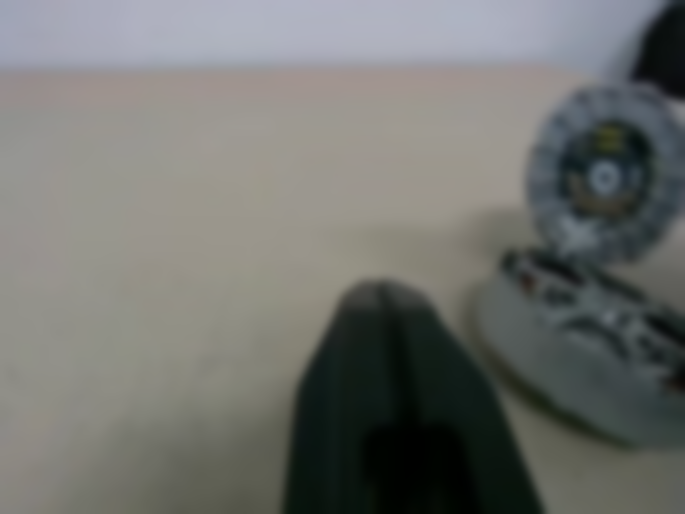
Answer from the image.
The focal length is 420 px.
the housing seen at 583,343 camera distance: 128mm
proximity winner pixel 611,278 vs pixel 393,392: pixel 393,392
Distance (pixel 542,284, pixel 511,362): 31mm
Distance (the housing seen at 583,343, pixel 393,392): 96mm
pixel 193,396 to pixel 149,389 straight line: 17mm
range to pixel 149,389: 155mm
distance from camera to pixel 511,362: 147mm
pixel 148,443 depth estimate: 137mm
